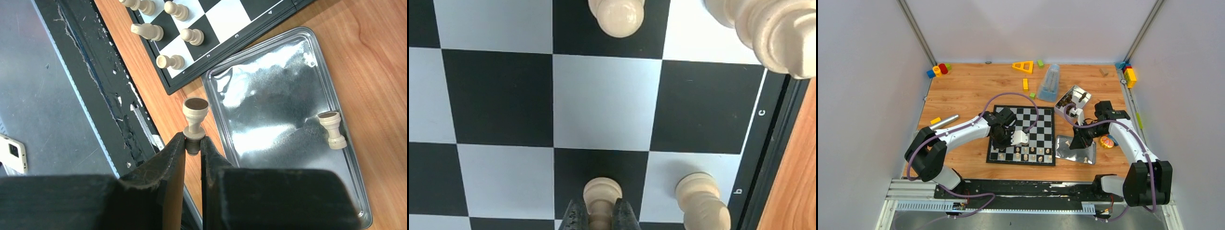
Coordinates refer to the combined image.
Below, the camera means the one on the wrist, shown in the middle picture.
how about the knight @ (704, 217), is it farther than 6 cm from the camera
Yes.
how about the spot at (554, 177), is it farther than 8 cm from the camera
Yes.
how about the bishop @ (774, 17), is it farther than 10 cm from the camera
No.
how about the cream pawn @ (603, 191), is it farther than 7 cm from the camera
Yes.
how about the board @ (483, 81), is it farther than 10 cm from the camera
Yes.
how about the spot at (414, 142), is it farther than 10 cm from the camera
Yes.
